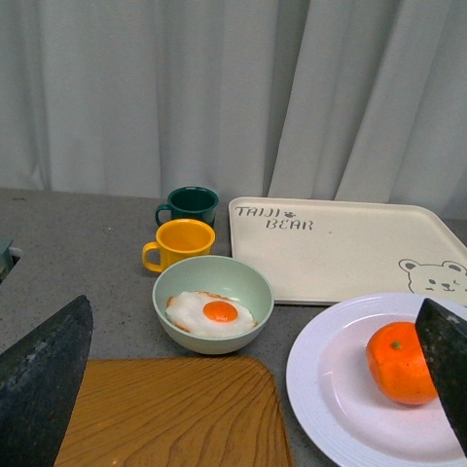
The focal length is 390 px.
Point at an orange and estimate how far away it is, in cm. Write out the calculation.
Pixel: (396, 362)
Edge pixels: (385, 326), (410, 403)
Size in pixels = √((410 - 385)² + (403 - 326)²) = 81 px
Physical size ≈ 7.4 cm
Distance = focal length · physical size / size in pixels = 390 · 7.4 / 81 = 35.6 cm
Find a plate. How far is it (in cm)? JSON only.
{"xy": [364, 430], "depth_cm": 36.6}
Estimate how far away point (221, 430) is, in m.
0.346
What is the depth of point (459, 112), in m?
0.618
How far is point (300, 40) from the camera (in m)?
0.576
